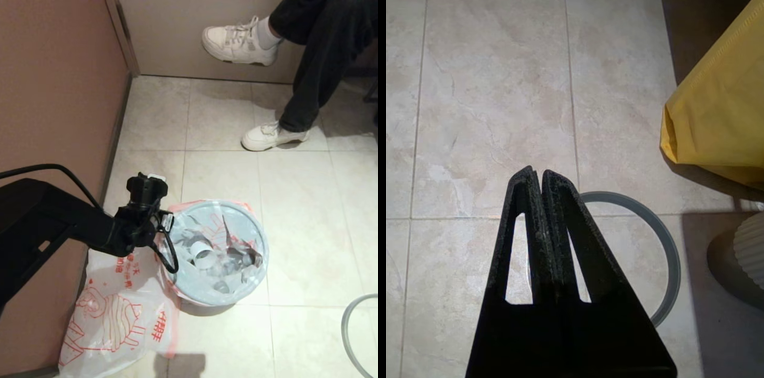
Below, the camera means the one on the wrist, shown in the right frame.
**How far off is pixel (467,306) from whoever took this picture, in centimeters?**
63.0 centimeters

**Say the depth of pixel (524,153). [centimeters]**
73.2 centimeters

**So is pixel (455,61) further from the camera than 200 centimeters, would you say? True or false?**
false

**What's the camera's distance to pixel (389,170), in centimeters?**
68.4 centimeters

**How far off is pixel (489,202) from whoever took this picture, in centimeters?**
69.3 centimeters

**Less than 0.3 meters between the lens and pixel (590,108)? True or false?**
false

